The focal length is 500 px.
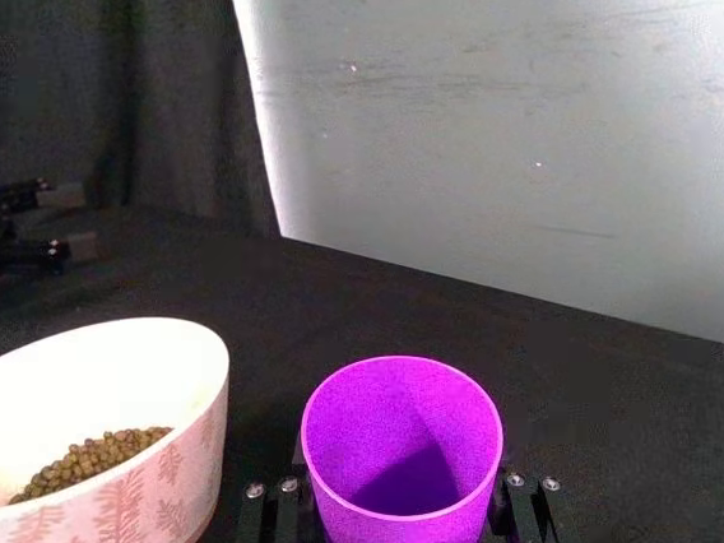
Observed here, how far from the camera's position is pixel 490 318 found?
15.51 inches

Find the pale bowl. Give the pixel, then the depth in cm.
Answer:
[148, 399], 28.3 cm

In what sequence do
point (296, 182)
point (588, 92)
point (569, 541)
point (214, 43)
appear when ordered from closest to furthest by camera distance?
point (569, 541) → point (588, 92) → point (214, 43) → point (296, 182)

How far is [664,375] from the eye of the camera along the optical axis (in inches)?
12.28

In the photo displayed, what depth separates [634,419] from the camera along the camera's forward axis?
285 millimetres

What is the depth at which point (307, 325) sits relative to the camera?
1.368ft

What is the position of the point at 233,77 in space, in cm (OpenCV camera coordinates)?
(-22.9, -34.8, 88.7)

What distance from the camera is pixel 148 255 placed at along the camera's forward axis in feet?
2.00

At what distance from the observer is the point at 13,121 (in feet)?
2.50

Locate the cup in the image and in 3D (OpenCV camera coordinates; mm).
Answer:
[403, 451], at (14, 61, 170)

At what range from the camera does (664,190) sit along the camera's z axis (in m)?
0.59

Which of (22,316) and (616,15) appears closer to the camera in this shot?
(22,316)

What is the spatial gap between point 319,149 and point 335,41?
7.76 inches

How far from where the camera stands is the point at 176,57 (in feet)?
2.83

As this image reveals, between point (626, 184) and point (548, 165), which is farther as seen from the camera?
point (548, 165)

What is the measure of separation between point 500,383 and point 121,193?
31.52 inches

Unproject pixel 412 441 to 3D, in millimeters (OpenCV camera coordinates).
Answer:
(17, 57, 168)

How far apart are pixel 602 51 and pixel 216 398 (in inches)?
23.28

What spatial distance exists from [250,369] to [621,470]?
0.809 ft
